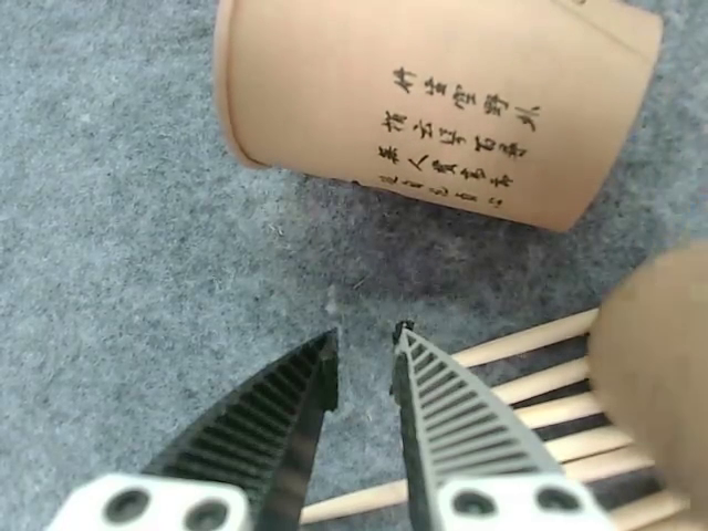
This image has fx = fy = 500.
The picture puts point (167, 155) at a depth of 19cm.
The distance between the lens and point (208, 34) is 19cm.
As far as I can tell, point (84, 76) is 21cm from the camera.
